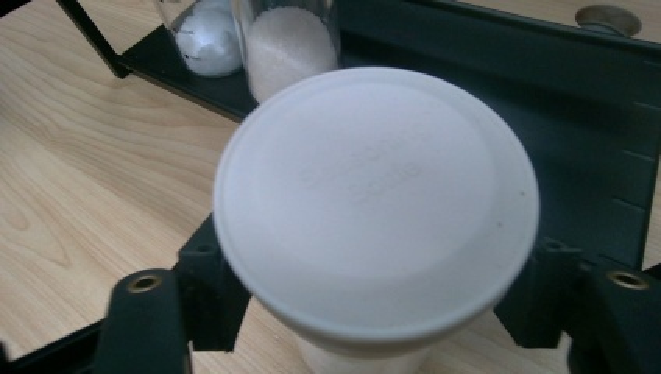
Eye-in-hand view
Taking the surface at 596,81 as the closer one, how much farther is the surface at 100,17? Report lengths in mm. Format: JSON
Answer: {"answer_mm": 112}
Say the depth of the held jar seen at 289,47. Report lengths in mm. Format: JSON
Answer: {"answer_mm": 186}
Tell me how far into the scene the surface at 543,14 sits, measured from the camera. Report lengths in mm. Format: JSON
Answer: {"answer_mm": 303}
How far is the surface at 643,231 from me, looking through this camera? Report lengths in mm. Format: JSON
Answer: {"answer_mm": 177}
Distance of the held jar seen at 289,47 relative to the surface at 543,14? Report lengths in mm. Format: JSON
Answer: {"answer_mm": 257}
